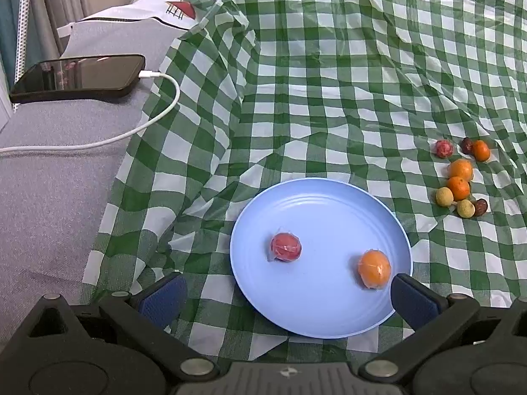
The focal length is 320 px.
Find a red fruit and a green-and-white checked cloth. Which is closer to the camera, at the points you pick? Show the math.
Red fruit: pixel (285, 247), depth ≈ 32.4 cm
Green-and-white checked cloth: pixel (385, 44), depth ≈ 54.7 cm
Comparison: 32.4 < 54.7
Answer: red fruit
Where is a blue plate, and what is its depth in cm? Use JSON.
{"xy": [322, 310], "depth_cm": 30.6}
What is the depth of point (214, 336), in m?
0.272
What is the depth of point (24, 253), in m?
0.159
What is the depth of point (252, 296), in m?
0.293
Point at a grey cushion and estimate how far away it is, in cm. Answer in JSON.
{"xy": [47, 180], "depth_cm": 19.6}
